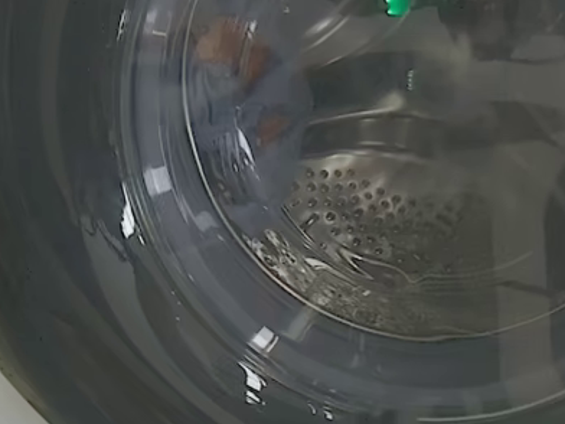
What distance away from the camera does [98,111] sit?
366 mm

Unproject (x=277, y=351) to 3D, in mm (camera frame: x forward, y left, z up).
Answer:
(411, 3, -81)

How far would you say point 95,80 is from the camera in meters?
0.360

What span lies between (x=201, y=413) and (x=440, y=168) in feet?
0.610

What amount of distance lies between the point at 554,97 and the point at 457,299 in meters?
0.115

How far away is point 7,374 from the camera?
39.6 cm

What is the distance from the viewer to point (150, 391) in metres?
0.389

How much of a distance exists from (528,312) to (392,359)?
0.268 feet

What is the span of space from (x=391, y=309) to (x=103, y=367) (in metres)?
0.159

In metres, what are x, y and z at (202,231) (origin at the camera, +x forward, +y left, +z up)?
(0.405, 0.043, -0.012)

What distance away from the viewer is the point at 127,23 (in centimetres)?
36.6

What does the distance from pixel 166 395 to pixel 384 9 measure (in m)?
0.227

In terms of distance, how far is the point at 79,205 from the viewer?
1.220 feet

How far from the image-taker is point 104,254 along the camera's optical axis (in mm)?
379

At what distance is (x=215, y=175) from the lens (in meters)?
0.395

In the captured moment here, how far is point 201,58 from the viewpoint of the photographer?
0.374 meters

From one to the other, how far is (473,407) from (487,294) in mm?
64

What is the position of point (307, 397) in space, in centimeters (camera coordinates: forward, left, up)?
(39.4, -1.4, -10.5)
